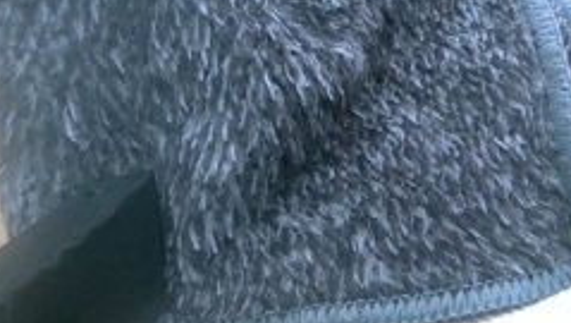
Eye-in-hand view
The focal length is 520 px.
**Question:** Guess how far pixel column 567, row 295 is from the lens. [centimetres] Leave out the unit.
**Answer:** 8.9

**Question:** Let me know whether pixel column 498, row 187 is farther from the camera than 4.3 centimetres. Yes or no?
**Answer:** yes

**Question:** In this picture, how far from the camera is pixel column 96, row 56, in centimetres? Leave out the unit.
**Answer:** 8.9

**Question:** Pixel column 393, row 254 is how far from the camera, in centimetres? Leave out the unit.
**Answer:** 8.4

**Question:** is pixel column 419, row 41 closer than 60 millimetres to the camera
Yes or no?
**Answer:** no

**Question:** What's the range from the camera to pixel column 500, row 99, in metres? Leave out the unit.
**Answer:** 0.088

